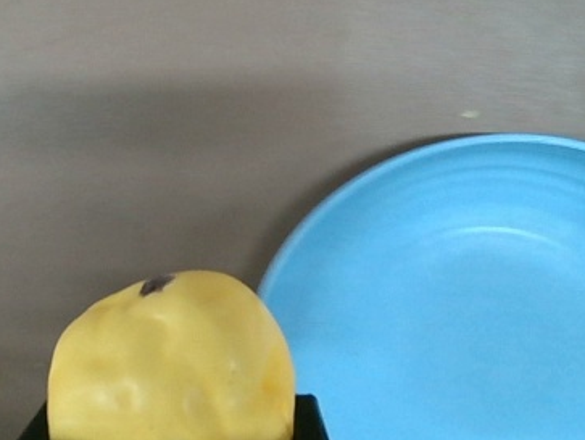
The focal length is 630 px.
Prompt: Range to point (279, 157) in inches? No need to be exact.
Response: about 11 inches

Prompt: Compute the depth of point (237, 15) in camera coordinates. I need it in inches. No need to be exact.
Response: about 10 inches

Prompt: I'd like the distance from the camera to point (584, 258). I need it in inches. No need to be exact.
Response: about 10 inches

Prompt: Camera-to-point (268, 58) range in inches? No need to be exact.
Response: about 10 inches

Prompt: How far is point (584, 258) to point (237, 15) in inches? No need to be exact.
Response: about 7 inches

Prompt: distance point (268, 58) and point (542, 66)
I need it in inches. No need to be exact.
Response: about 4 inches

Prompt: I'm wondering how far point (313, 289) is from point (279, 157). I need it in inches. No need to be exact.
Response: about 2 inches

